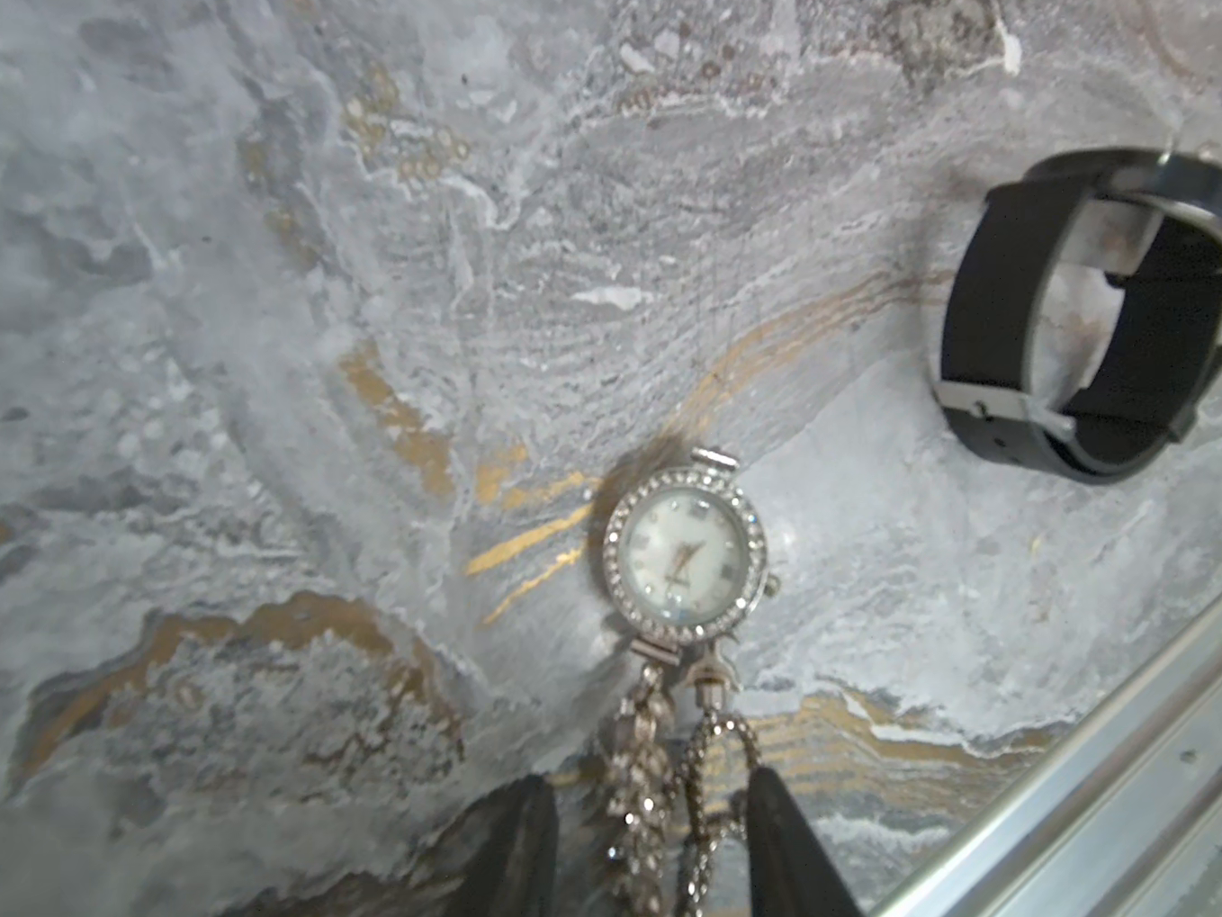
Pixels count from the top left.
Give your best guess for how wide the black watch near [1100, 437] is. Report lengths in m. Maybe 0.055 m.
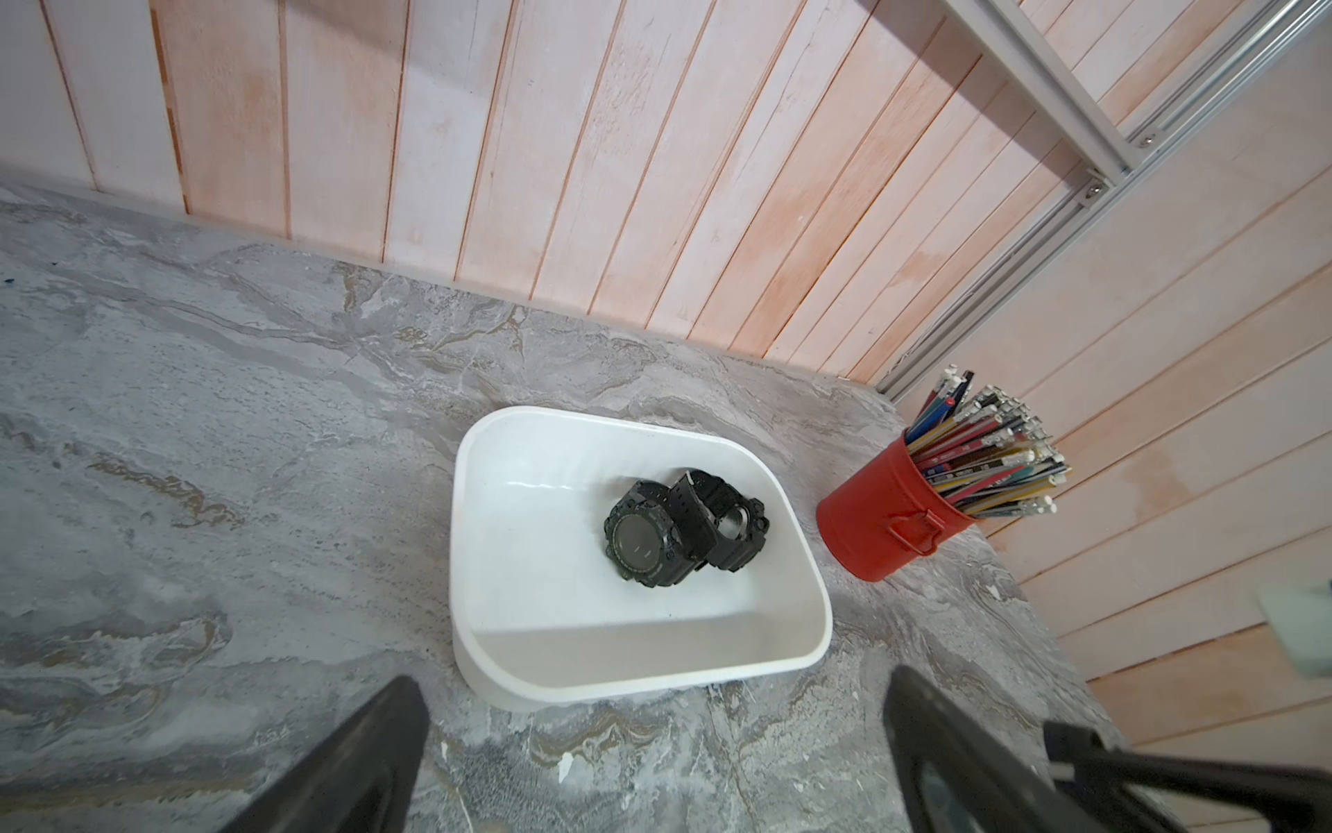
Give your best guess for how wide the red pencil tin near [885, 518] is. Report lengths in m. Maybe 0.108 m.
